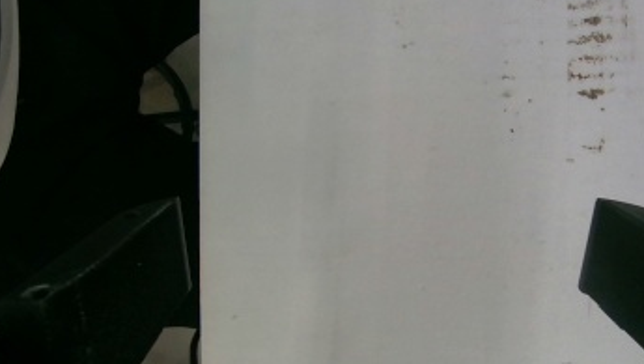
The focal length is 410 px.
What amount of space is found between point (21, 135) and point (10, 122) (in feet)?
0.038

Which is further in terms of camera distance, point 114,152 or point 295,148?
point 114,152

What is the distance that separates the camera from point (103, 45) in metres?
0.360

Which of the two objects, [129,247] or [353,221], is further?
[353,221]

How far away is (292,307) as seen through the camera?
23.9cm

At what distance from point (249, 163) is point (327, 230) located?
6.0 centimetres

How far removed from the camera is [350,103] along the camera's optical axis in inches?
9.44

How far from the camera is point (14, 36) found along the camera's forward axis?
1.006ft

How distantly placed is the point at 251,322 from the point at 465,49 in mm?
206

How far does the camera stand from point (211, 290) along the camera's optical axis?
239 mm

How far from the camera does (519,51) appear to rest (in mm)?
241

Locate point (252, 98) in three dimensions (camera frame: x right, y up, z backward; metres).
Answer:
(-0.040, 0.049, -0.240)

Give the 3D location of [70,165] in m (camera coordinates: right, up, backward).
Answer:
(-0.198, 0.013, -0.331)

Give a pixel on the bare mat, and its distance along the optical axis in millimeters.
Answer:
[398, 152], 240 millimeters

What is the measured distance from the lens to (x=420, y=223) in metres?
0.239

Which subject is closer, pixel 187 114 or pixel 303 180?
pixel 303 180

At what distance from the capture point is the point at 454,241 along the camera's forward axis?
0.239m

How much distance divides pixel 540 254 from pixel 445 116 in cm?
10.3
